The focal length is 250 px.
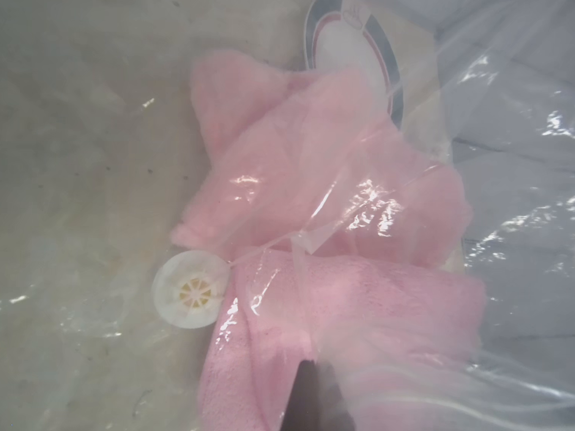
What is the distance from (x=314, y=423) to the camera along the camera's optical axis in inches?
2.51

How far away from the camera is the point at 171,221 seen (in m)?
0.190

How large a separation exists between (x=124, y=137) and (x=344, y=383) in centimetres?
22.5

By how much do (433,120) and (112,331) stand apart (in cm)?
54.8

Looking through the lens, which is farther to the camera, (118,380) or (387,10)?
(387,10)

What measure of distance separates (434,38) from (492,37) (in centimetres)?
9.7

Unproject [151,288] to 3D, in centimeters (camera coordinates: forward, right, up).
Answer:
(18.0, -9.2, -4.7)

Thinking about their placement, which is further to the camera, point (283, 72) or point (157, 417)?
point (283, 72)

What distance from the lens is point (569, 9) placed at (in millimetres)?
374

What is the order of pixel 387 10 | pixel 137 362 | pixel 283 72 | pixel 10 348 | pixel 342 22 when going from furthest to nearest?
pixel 387 10, pixel 342 22, pixel 283 72, pixel 137 362, pixel 10 348

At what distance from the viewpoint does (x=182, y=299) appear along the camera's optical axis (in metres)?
0.182

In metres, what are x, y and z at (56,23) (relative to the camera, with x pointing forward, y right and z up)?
(0.162, -0.136, 0.107)

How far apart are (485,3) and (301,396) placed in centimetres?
64.9

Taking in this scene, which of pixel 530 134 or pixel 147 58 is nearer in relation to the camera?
pixel 147 58

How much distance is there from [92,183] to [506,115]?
0.632 metres

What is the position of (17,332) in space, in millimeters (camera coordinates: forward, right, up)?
(144, -143, -58)

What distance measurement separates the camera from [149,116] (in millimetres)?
186

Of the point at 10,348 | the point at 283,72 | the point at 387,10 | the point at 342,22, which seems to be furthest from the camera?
the point at 387,10

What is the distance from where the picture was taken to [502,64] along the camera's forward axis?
0.445m

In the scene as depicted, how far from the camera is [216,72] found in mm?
188

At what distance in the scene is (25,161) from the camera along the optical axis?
0.494 feet

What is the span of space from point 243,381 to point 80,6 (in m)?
0.246

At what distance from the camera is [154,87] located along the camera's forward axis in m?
0.189
